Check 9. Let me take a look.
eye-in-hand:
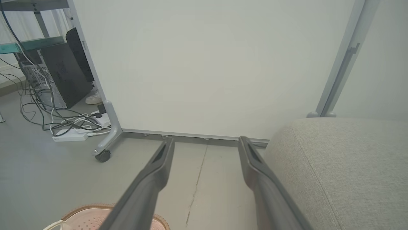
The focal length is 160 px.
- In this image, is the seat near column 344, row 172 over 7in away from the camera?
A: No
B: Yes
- B
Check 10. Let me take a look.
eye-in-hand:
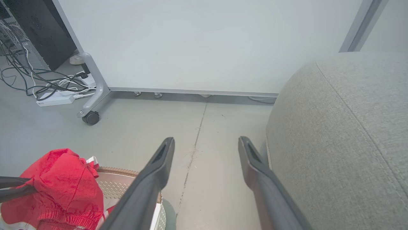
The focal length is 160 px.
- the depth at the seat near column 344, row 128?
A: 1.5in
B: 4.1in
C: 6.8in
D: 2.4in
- C
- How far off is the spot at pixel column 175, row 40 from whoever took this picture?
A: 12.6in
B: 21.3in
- B
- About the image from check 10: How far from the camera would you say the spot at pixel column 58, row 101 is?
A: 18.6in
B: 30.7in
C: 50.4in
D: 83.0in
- B
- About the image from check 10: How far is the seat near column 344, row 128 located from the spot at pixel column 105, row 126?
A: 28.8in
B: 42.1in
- A
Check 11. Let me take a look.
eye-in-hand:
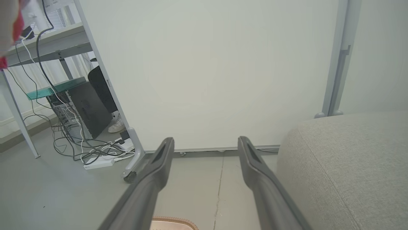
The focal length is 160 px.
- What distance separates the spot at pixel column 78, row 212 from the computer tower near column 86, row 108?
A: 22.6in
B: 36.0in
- B
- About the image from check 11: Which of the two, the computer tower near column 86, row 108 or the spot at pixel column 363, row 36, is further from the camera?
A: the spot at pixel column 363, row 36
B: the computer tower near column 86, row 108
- B
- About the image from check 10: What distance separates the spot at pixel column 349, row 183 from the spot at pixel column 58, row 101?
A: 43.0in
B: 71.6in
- A
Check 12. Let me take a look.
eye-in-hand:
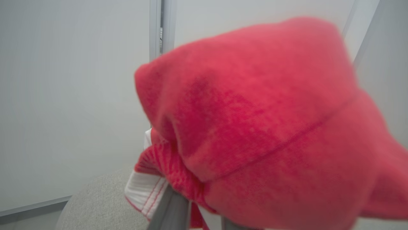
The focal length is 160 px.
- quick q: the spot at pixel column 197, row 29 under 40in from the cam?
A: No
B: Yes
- B
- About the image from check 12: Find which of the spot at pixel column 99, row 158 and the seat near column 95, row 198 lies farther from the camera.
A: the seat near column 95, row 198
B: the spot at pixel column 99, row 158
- B
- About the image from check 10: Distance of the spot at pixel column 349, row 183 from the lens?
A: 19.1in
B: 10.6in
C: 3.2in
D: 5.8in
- D
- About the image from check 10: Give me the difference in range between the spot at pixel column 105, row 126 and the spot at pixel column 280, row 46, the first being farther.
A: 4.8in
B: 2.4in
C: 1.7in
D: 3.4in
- A
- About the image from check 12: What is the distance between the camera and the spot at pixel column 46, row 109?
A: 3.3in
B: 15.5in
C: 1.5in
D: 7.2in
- B
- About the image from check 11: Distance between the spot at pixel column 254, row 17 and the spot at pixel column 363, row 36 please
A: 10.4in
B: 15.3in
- B
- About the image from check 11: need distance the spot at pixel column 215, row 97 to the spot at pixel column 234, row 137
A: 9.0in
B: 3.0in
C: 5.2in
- A
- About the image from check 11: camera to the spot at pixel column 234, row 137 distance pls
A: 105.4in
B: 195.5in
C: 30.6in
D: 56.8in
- C
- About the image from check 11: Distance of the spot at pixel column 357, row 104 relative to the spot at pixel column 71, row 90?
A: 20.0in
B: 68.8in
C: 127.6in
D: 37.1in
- B
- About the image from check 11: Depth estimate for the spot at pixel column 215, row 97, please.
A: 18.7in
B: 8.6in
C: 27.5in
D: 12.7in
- C
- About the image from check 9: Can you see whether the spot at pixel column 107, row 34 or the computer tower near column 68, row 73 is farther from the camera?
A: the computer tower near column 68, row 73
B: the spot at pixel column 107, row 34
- A
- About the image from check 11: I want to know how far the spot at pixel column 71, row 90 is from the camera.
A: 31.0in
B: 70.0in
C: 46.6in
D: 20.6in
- C
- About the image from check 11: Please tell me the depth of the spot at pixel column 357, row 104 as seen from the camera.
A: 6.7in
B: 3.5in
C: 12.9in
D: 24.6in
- D
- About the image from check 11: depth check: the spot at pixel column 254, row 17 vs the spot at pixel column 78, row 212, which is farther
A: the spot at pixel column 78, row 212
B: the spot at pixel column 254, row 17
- A
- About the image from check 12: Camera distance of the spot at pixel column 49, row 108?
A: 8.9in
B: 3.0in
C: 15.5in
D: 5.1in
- C
